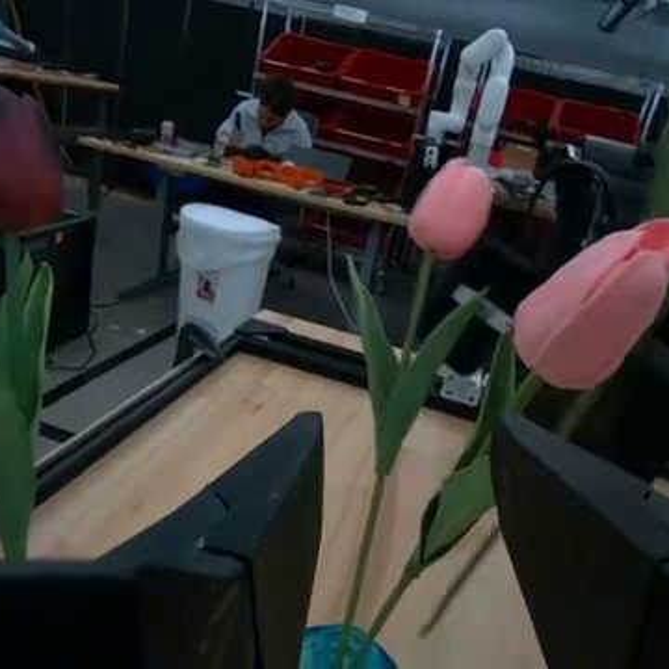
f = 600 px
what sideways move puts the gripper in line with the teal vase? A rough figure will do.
31 mm to the left.
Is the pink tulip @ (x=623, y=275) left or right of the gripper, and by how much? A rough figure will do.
54 mm to the right.
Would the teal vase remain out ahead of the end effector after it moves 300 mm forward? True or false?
False.
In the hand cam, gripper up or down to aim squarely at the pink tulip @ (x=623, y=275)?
Up.
